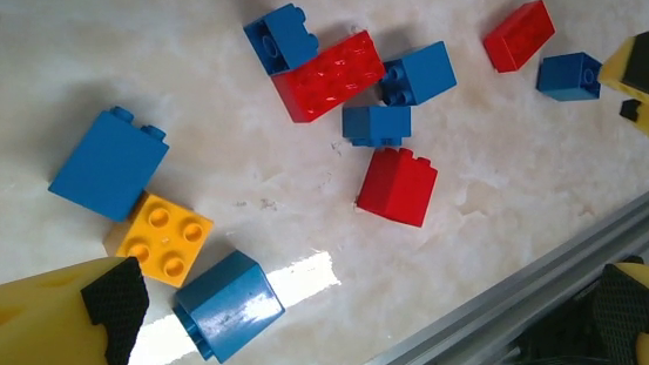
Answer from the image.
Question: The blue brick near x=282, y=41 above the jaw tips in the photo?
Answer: yes

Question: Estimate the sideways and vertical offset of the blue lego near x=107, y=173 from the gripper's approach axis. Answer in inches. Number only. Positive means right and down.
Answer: [-4.4, 1.4]

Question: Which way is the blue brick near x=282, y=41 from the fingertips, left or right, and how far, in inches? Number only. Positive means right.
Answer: -1.8

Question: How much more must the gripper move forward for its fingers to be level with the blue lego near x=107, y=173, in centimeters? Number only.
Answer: 9.4

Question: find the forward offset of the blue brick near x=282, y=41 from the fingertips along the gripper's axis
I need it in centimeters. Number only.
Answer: 16.5

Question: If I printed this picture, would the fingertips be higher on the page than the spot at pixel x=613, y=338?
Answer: yes

